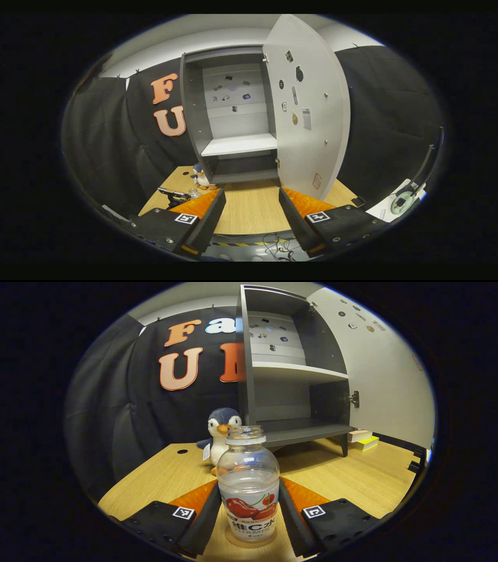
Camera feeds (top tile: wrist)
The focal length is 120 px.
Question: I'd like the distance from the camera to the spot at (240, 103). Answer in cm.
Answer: Depth: 79.3cm.

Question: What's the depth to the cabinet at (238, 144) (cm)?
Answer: Approximately 66.3cm.

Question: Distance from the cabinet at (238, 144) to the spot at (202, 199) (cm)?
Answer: Around 55.3cm.

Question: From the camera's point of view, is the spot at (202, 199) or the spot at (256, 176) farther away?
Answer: Probably the spot at (256, 176).

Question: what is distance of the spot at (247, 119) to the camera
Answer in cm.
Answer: Its depth is about 83.8cm.

